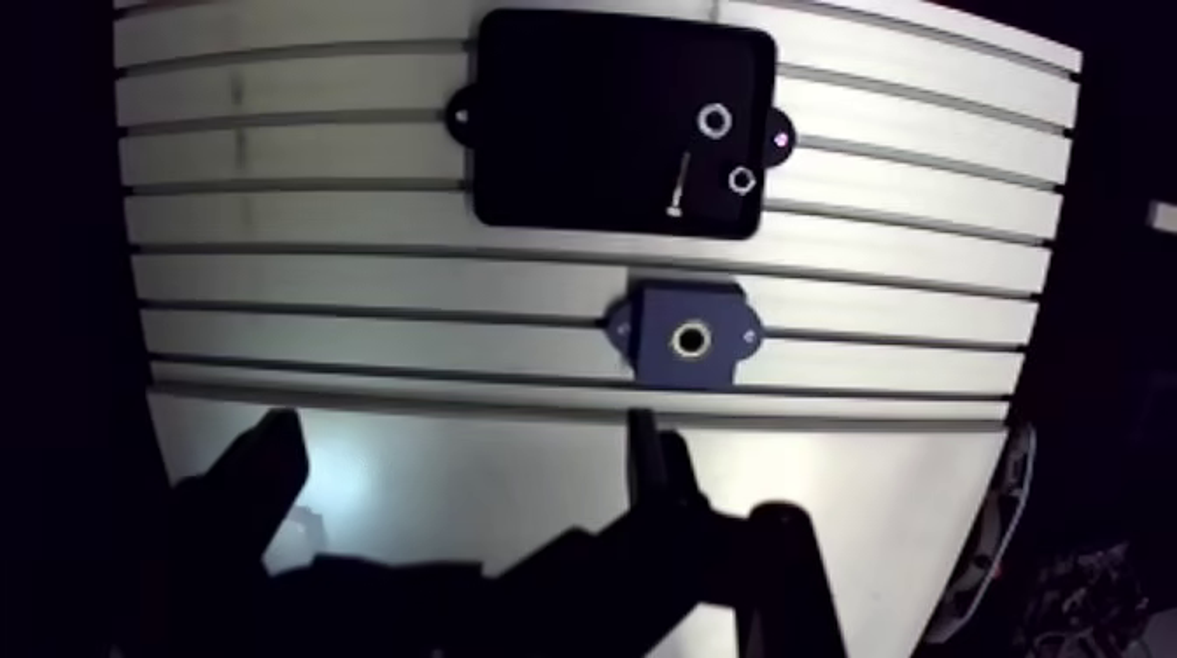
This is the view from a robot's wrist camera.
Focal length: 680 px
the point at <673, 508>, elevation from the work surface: 372 mm
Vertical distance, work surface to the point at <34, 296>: 81 mm
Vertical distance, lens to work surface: 469 mm
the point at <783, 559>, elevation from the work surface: 387 mm
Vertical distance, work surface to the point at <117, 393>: 32 mm
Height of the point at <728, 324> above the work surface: 25 mm
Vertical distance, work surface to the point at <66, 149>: 19 mm
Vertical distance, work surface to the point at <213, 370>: 0 mm
